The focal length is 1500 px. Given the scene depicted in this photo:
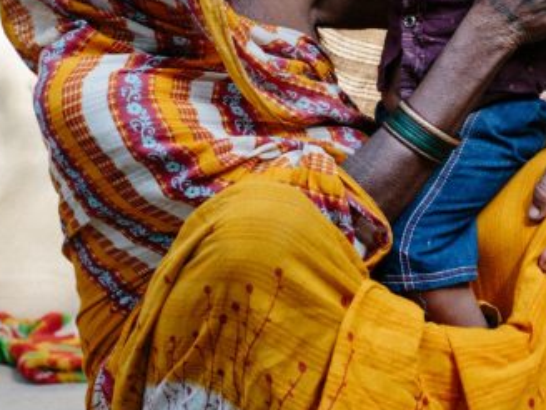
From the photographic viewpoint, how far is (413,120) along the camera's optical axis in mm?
2406

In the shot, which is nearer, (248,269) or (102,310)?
(248,269)

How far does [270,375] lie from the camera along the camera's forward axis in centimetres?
222

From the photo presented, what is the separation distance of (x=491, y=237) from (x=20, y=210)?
2.94m

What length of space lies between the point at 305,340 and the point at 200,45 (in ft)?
1.87

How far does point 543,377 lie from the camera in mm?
2318

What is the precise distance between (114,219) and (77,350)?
2.10 metres

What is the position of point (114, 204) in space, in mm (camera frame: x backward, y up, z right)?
(-2476, 2, -259)

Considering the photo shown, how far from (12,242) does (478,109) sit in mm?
2965

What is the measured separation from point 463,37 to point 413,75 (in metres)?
0.13

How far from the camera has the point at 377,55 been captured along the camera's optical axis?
3.26 meters

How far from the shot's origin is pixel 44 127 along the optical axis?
2468mm

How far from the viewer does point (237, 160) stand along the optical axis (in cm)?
240

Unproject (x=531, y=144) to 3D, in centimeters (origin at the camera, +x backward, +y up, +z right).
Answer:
(-257, 10, 45)

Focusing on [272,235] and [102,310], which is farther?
[102,310]

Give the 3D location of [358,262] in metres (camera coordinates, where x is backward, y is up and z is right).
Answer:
(-2.27, -0.09, 0.13)

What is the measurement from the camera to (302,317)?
2213 millimetres

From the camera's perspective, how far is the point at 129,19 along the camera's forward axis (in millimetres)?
2516

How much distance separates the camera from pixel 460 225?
2.45 metres

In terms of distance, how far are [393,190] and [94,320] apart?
1.98 feet
